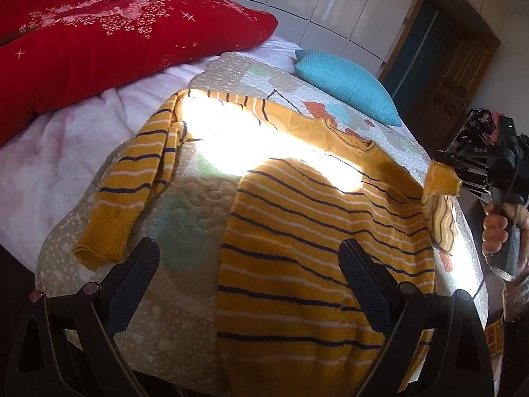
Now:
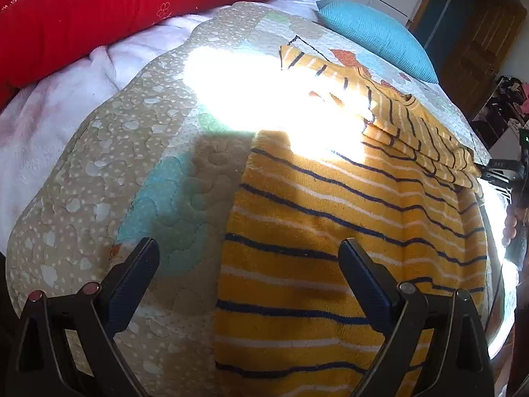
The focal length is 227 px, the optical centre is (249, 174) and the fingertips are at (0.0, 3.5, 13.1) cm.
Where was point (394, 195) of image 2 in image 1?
[345, 223]
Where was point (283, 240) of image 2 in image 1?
[260, 249]
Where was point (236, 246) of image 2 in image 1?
[229, 251]
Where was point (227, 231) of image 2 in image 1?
[222, 242]
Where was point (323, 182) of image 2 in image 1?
[288, 213]
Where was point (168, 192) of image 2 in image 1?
[181, 216]
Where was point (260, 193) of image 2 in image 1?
[244, 219]
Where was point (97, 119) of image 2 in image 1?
[119, 156]
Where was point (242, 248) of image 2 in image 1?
[234, 253]
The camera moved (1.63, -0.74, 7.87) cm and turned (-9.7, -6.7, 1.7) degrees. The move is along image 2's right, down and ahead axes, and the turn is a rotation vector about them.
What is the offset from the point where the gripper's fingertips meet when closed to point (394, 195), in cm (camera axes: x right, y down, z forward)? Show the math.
Same point in image 1: (345, 223)
Lens distortion: too large to triangulate
Depth ≈ 20.6 cm
Right of the camera ≈ 15.5 cm
Down from the camera ≈ 2.3 cm
From the fingertips = (right, down, depth) − fingertips = (15.5, 2.3, 20.6) − (0.0, 3.5, 13.1) = (15.5, -1.2, 7.5) cm
Between the fingers? no
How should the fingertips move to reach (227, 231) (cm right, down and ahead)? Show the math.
Same point in image 1: (222, 242)
Lens distortion: too large to triangulate
Depth ≈ 14.6 cm
Right of the camera = (x − centre x) × depth / focal length = (227 − 249) × 14.6 / 227 = -1.4 cm
Down from the camera = (y − centre y) × depth / focal length = (231 − 174) × 14.6 / 227 = 3.7 cm
From the fingertips = (right, down, depth) − fingertips = (-1.4, 3.7, 14.6) − (0.0, 3.5, 13.1) = (-1.4, 0.2, 1.5) cm
Between the fingers? maybe
